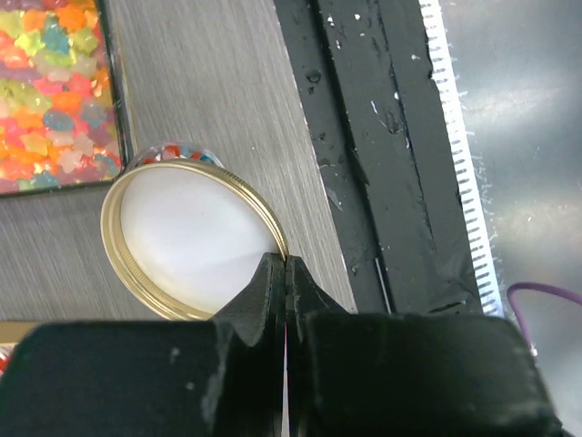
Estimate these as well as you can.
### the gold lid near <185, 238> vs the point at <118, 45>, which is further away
the point at <118, 45>

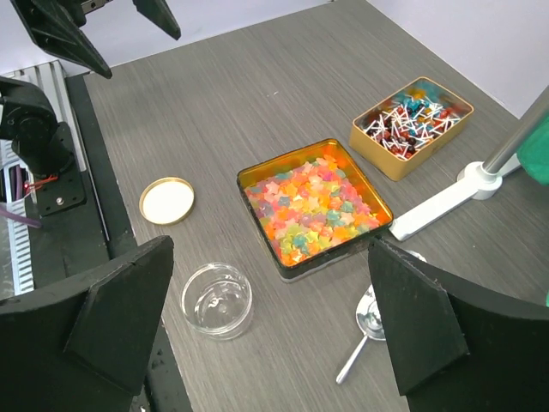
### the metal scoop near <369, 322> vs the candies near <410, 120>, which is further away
the candies

